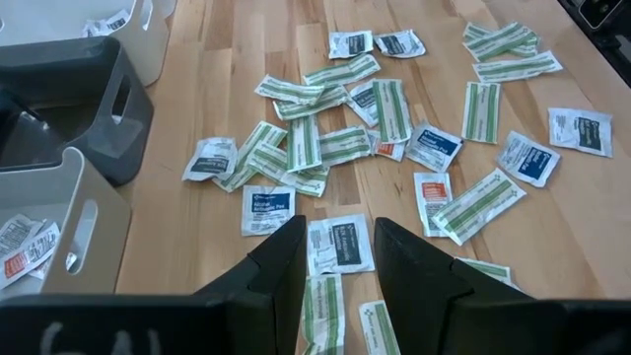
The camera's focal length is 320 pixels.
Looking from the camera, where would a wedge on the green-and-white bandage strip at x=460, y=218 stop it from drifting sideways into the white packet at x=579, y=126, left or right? Right
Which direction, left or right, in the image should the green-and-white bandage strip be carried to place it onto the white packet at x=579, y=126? Right
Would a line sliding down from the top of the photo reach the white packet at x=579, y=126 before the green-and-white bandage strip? Yes
